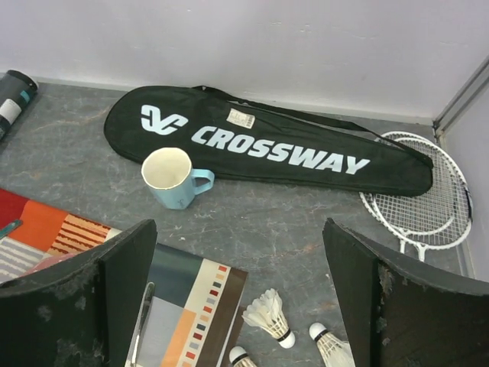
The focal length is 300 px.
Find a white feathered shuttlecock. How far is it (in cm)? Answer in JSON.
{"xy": [263, 313], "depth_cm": 47.6}
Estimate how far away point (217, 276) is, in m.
0.516
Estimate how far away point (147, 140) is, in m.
0.652
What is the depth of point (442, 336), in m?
0.063
